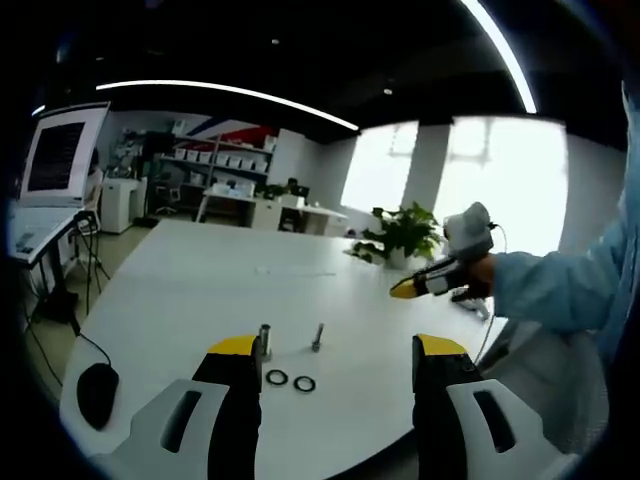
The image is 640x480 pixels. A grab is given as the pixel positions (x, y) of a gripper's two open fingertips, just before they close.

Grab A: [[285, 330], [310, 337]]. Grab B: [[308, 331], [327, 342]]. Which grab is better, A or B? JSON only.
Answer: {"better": "B", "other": "misses"}

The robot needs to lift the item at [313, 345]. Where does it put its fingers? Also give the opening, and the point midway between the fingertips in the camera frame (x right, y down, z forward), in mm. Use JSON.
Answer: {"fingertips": [[305, 334], [330, 339]], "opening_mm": 47, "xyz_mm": [-30, 172, 363]}

